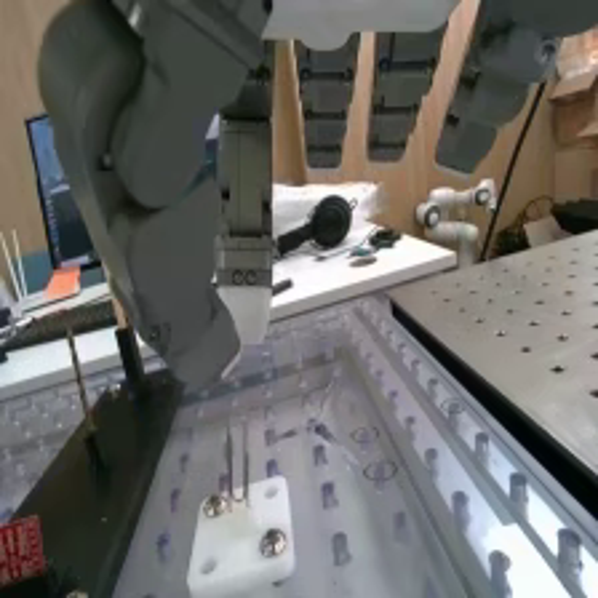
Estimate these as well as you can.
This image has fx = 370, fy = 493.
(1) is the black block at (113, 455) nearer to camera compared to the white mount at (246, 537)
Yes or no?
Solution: No
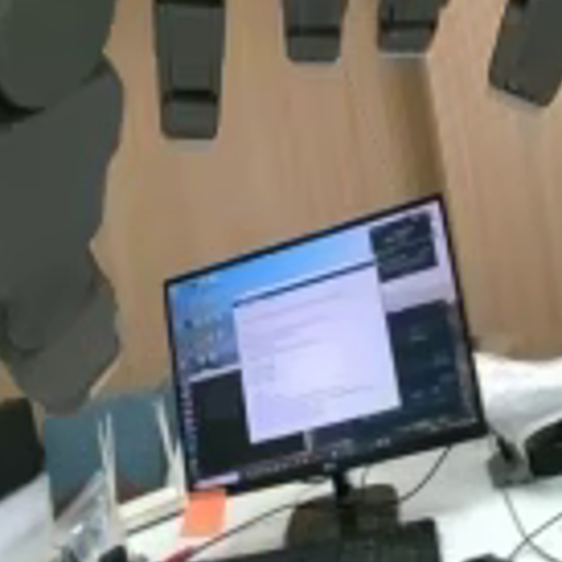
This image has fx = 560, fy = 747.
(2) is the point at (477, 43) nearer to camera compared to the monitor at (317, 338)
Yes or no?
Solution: No
